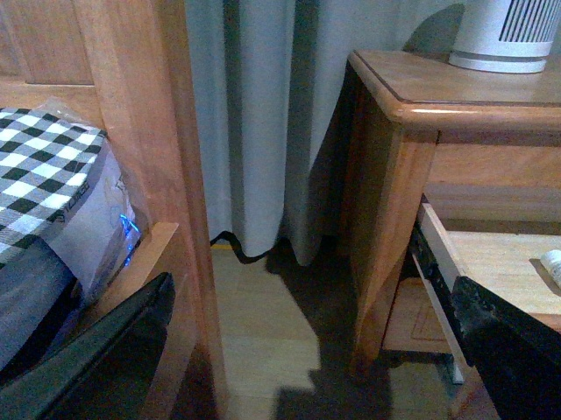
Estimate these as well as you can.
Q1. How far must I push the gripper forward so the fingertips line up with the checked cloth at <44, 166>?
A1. The checked cloth at <44, 166> lies ahead of the gripper tips, along the gripper axis, by 0.134 meters.

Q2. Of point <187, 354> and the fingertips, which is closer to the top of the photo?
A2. The fingertips are nearer the top of the photo than point <187, 354>.

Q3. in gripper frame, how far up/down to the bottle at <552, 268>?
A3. In the gripper's own frame, the vertical correction needed to align with the bottle at <552, 268> is 0.157 meters down.

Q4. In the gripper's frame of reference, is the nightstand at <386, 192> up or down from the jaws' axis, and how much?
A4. The up/down offset of the nightstand at <386, 192> from the tool axis, in the gripper's own frame, is 0.114 meters down.

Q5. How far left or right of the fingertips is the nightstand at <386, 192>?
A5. I need to move sideways to line up with the nightstand at <386, 192>, and the move is 0.117 meters right.

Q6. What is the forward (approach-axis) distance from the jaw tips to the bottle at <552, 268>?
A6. Along the gripper's pointing direction, the bottle at <552, 268> lies ahead of the fingertips by 0.205 meters.

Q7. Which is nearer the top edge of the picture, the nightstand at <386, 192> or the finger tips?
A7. The nightstand at <386, 192> is closer to the top edge than the finger tips.

